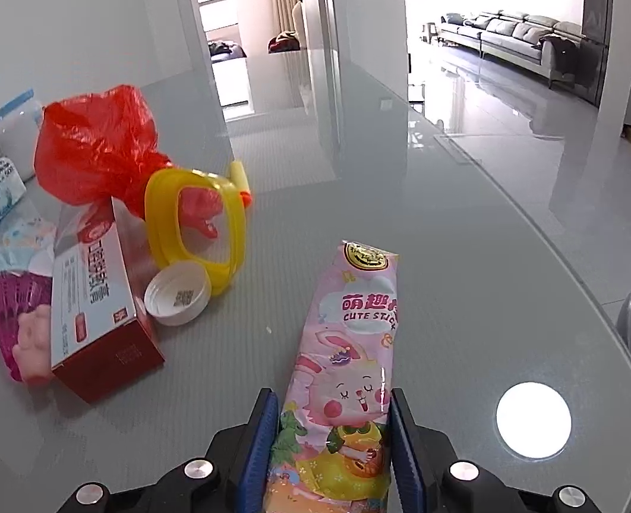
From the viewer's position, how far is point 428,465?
7.2 centimetres

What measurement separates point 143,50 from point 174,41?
0.791 ft

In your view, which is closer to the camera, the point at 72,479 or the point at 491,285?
the point at 72,479

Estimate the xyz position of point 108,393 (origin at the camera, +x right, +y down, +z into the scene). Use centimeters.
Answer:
(-11.2, 6.8, 16.2)

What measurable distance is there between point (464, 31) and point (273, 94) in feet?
19.95

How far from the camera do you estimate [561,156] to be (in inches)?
77.07

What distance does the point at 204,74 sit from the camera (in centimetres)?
85.9

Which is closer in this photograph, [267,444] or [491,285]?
[267,444]

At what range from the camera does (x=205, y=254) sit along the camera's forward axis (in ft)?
0.78

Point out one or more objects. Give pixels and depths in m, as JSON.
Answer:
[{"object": "white bottle cap", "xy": [178, 293], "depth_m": 0.203}, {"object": "pink snack wrapper", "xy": [346, 364], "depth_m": 0.116}, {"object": "box", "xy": [96, 299], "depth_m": 0.163}, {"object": "grey table", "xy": [417, 220], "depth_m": 0.239}]

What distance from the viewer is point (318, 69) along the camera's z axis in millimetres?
668

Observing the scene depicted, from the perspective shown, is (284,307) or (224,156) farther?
(224,156)

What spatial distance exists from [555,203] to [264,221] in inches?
70.70

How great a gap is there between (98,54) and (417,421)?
66.95 inches

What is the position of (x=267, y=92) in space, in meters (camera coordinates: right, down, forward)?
(-0.080, -0.275, 0.561)

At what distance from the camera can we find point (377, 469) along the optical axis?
8.8 centimetres

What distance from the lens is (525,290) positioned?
182mm

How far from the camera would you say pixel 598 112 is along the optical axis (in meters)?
2.77
